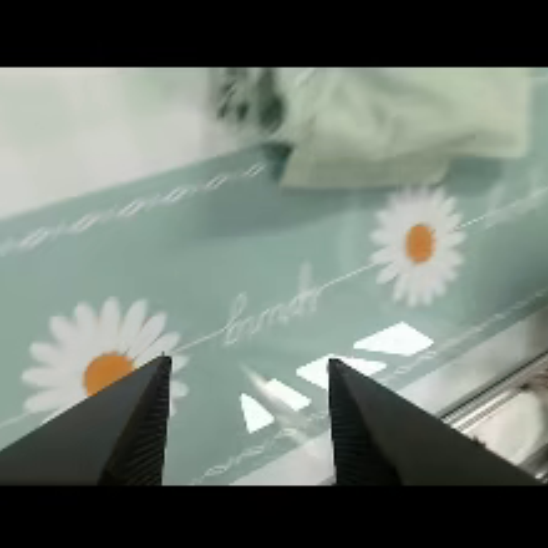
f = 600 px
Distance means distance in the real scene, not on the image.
As the crow flies, point column 526, row 374 to point column 541, row 402 is 4.8 centimetres.
For point column 519, row 188 versus point column 310, row 454, the deeper object is point column 519, row 188.
The estimated distance from point column 489, row 459 to point column 310, row 454 is 45.6 centimetres.
Point column 185, row 215 lies at roughly 43.1 centimetres from the camera.
Point column 68, row 195 lies at a distance from point column 519, row 188 of about 46.1 centimetres.
